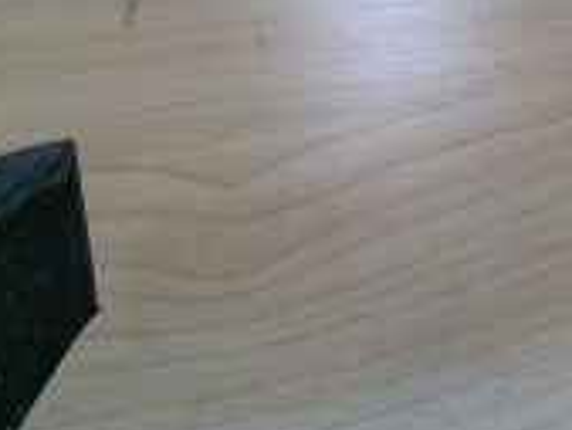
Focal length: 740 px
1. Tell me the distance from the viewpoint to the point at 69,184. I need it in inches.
~3.5 in
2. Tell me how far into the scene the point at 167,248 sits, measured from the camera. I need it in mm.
~155 mm
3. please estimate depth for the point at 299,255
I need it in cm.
~15.1 cm
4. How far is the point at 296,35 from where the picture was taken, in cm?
~19.9 cm
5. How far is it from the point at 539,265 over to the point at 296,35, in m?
~0.094 m
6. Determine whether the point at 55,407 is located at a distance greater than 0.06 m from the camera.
Yes
